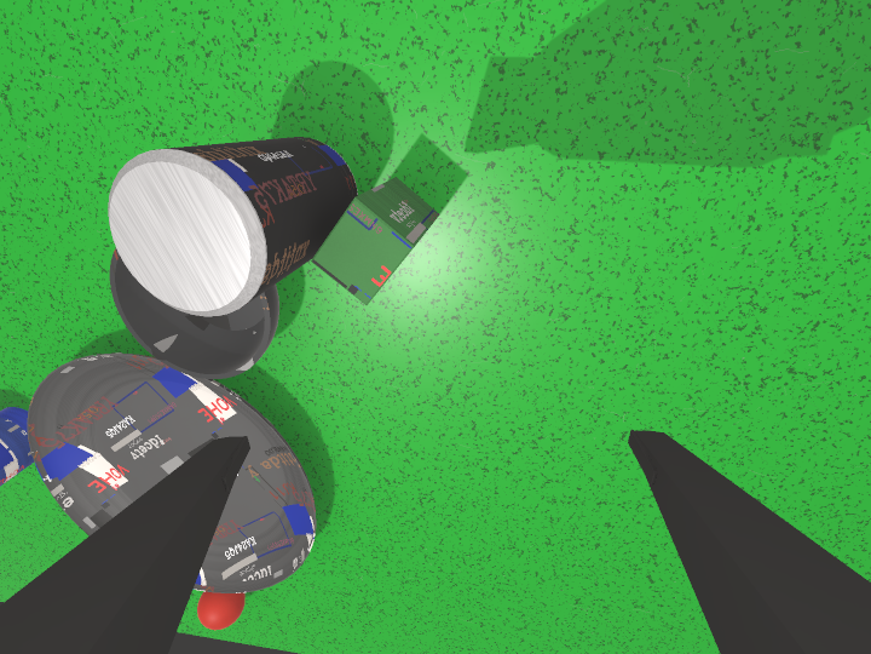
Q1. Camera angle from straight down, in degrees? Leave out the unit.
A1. 26

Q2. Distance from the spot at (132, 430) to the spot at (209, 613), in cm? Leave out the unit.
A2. 18.9

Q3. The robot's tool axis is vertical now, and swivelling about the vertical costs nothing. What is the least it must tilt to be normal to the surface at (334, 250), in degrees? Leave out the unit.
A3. 0

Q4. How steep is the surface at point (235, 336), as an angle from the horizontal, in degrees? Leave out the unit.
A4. 48

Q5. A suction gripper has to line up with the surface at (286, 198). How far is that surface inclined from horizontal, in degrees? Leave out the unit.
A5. 90

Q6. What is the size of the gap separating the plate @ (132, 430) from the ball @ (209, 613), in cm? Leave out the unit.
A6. 0.9

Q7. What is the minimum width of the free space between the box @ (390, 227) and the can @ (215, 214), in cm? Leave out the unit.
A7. 0.4

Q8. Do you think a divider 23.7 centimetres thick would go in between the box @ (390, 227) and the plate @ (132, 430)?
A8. No.

